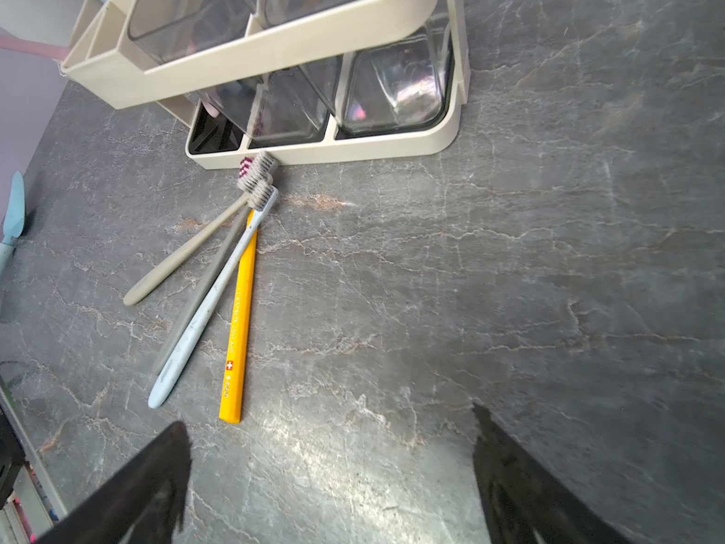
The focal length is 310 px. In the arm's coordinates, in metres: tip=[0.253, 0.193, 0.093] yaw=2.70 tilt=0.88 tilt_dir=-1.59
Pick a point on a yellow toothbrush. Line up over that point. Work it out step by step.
Yellow toothbrush: pixel (238, 321)
Spot straight below the gripper: (401, 413)
Gap right in the image: about -0.109 m
Gap up in the image: about 0.050 m
Image right, in the arm's axes = (cos(yaw), sin(yaw)) = (cos(2.70), sin(2.70)) = (-0.904, 0.427)
Image up, in the arm's axes = (-sin(yaw), cos(yaw)) = (-0.427, -0.904)
Move = gap right * image right + gap up * image up = -0.109 * (-0.904, 0.427) + 0.050 * (-0.427, -0.904) = (0.077, -0.092) m
Goal = tip + move = (0.253, 0.193) + (0.077, -0.092) = (0.330, 0.101) m
Distance to move = sqrt(0.077^2 + (-0.092)^2) = 0.120 m
Lined up already (within 0.02 m)? 0.120 >= 0.02, so no
